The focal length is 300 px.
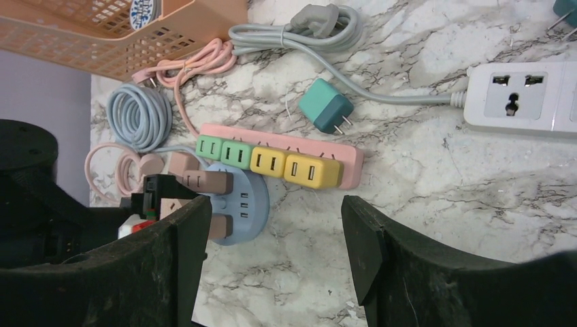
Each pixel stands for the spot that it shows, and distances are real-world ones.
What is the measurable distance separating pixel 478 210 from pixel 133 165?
0.55 m

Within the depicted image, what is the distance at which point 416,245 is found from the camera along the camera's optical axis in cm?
8.4

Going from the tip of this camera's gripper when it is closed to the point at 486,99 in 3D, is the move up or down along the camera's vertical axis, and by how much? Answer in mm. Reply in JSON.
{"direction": "up", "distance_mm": 69}

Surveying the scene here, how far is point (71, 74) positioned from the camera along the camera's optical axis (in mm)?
663

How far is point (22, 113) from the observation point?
0.59 m

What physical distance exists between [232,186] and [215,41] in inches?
8.11

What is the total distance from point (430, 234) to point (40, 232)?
0.32m

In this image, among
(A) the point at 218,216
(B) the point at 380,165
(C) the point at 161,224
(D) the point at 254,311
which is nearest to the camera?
(C) the point at 161,224

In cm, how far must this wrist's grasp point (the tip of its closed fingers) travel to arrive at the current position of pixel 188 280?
5.5

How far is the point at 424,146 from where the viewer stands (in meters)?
0.28

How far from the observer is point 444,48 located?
0.27 metres

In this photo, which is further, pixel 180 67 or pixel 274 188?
pixel 180 67

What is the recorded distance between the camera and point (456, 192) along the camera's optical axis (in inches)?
10.25

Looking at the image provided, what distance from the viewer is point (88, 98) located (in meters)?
0.69

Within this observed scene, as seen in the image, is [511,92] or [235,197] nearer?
[511,92]

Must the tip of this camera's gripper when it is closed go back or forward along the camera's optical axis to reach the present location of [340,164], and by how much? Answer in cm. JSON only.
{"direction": "forward", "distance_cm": 13.3}

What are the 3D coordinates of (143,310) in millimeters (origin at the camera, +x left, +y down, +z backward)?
(39, 39, -78)

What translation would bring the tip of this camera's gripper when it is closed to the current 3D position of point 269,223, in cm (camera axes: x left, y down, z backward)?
(2.0, 5.5, -22.3)

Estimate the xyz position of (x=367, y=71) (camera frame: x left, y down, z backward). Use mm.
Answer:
(-81, -99, -308)

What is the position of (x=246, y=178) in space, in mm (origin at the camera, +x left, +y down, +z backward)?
(53, 15, -356)

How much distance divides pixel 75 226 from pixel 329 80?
0.911 ft

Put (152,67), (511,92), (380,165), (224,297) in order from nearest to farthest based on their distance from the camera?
(511,92)
(380,165)
(224,297)
(152,67)

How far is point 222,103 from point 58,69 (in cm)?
48.4

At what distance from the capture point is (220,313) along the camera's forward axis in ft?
1.37

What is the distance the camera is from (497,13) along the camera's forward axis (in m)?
0.25

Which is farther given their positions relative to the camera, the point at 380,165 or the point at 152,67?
the point at 152,67

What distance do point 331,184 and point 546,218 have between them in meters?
0.17
